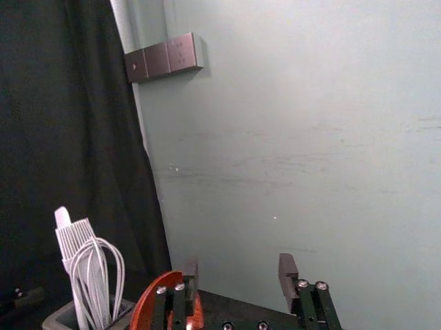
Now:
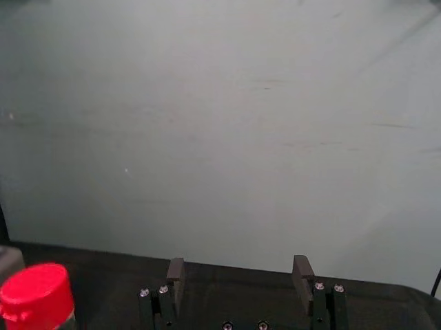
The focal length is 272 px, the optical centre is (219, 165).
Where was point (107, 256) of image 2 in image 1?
[284, 319]
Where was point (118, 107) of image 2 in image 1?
[267, 159]
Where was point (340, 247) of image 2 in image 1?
out of view
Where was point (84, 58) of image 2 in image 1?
[237, 118]
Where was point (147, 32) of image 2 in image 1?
[297, 88]
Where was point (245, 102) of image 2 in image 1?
[412, 148]
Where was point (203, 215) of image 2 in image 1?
[359, 269]
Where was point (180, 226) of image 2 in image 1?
[331, 278]
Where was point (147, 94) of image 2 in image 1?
[297, 145]
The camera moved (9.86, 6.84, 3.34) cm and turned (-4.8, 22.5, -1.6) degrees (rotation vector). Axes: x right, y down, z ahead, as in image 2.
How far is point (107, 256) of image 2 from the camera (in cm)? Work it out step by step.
Match in image 1: (284, 319)
Lens distortion: small
With the camera's turn undone = (284, 319) rotated by (4.8, -22.5, 1.6) degrees = (171, 289)
Shift in x = 171 - 107 = 64 px
Pixels from centre = 171 - 219 = -48 px
Depth = (focal length * move right - pixels from centre * move ahead) / shift = (272 * 9.86 - (-48) * 3.34) / 64 = (2681.92 - (-160.32)) / 64 = 2842.24 / 64 = 44.4 cm
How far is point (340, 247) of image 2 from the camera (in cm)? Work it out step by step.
Match in image 1: out of view, so can't triangulate
Depth: about 71.3 cm
